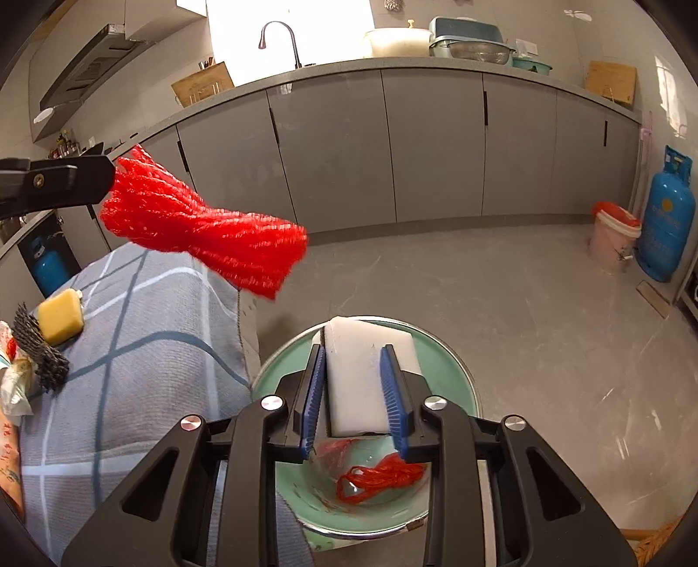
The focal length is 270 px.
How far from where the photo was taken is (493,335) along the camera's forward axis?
0.718 metres

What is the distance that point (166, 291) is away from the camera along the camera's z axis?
8.72 inches

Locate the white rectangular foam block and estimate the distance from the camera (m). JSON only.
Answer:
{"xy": [354, 371], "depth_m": 0.121}

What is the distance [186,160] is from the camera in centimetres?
91.9

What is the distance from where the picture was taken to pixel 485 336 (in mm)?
720

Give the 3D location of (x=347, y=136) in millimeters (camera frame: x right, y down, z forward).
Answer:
(-8, -569, 911)

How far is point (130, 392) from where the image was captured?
0.416 ft

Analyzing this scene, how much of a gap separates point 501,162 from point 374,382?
3.932 ft

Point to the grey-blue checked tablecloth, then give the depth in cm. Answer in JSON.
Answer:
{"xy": [131, 349], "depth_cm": 16.1}

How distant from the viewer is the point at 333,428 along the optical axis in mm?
104

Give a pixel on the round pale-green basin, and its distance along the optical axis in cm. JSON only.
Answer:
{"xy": [454, 384], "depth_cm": 23.6}

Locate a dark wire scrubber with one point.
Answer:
(39,358)

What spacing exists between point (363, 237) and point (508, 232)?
712 mm

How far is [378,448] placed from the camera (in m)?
0.360

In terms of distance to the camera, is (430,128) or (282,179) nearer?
(430,128)

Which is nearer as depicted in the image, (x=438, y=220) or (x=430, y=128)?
(x=430, y=128)

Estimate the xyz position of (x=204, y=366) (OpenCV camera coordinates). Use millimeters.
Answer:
(-109, 60, 175)

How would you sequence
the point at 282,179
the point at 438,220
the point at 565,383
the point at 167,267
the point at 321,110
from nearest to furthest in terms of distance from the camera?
1. the point at 167,267
2. the point at 565,383
3. the point at 321,110
4. the point at 282,179
5. the point at 438,220

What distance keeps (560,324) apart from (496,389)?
1.183 ft

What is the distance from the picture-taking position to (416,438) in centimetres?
6.7

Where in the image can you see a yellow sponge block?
[61,316]

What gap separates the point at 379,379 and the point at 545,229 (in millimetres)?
1451
